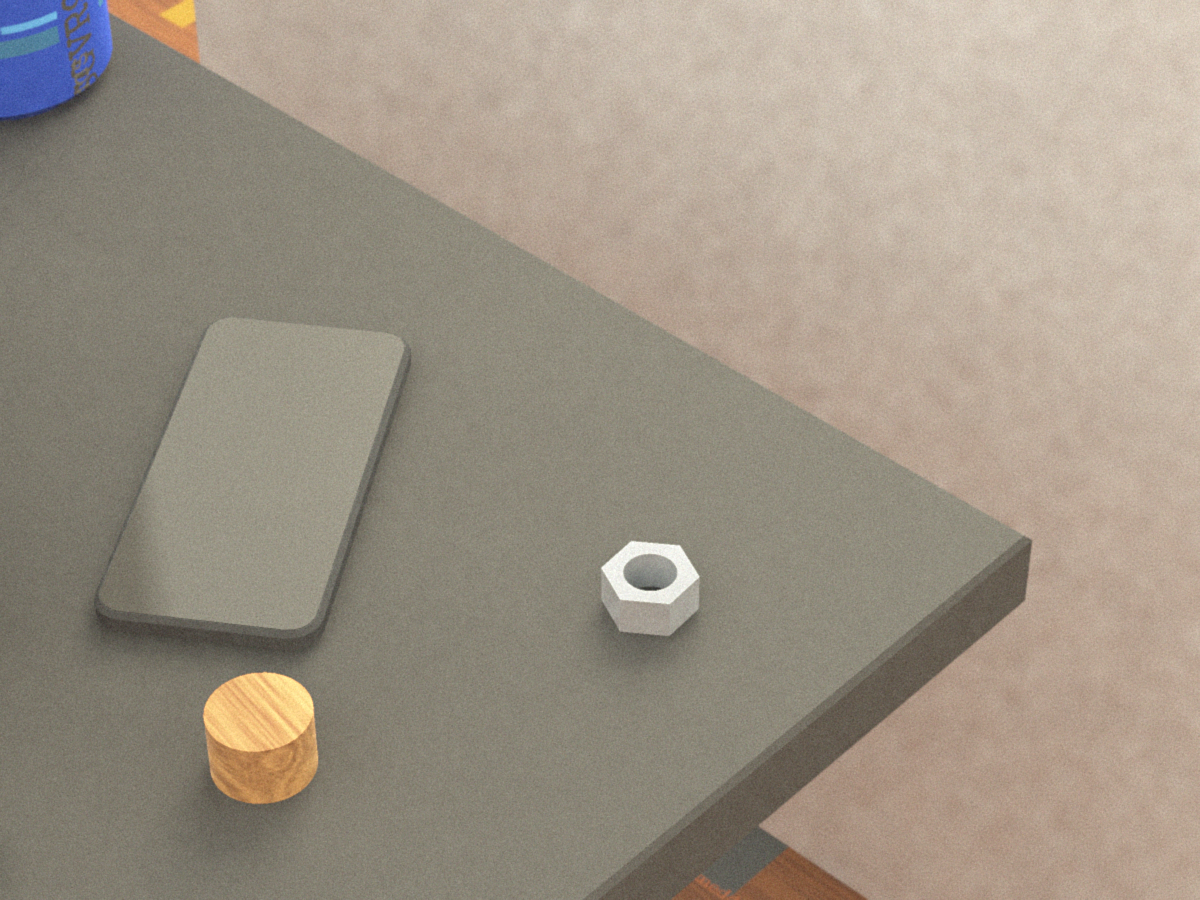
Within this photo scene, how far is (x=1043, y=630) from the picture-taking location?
1445 mm

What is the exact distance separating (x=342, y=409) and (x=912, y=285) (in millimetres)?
458

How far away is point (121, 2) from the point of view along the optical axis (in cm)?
232.4

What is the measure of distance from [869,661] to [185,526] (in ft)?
0.701

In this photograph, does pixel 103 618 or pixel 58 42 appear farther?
pixel 58 42

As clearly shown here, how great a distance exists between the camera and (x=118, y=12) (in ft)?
7.592

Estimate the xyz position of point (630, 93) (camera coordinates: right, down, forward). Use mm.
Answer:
(14, -168, 1461)

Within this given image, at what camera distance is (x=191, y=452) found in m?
0.978

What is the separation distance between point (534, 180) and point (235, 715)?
711mm

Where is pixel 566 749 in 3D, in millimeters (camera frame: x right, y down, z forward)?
(-10, 86, 892)

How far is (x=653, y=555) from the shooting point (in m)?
0.934

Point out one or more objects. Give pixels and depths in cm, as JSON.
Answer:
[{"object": "phone", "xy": [256, 485], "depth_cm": 96.6}, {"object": "cylinder", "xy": [261, 738], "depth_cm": 86.6}]

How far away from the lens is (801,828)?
1.672 metres

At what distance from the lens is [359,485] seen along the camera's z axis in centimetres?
96.6

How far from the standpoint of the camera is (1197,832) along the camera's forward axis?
144.0 centimetres

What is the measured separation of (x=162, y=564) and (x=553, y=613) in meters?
0.120

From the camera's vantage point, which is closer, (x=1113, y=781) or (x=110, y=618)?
(x=110, y=618)

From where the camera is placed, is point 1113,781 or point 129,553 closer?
point 129,553
